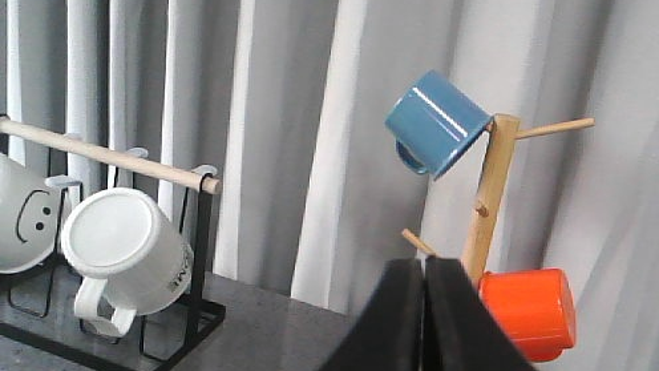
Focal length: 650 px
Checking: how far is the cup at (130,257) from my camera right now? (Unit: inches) About 20.2 inches.
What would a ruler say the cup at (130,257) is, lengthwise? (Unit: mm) About 116 millimetres.
